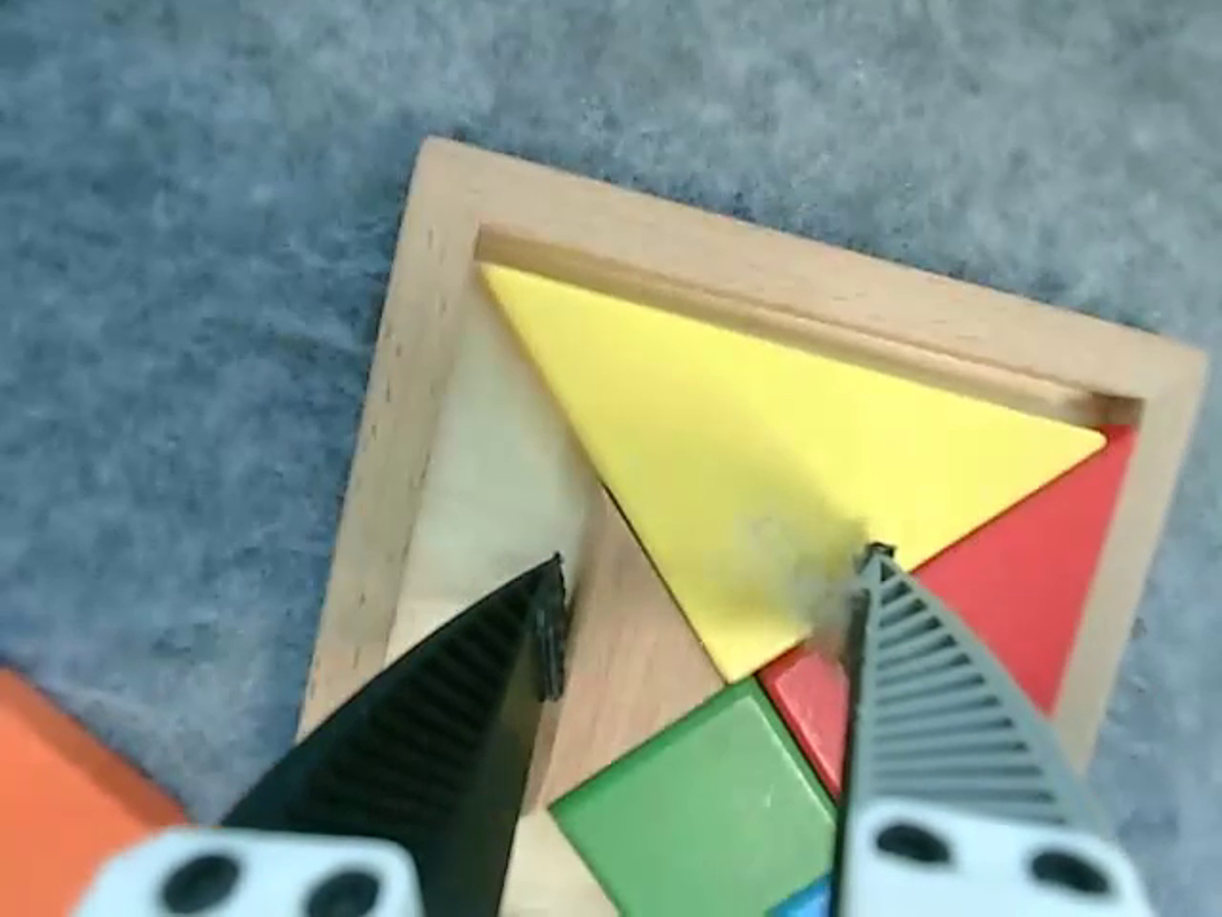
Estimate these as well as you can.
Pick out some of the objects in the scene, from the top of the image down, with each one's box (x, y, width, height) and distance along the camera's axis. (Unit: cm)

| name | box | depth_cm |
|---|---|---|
| wooden puzzle tray | [300, 139, 905, 776] | 11.8 |
| yellow triangle block | [483, 266, 621, 414] | 12.0 |
| red triangle block | [760, 428, 374, 365] | 12.9 |
| brown wooden block | [533, 499, 191, 305] | 12.6 |
| orange block | [0, 671, 185, 246] | 11.2 |
| green square block | [552, 678, 282, 239] | 12.9 |

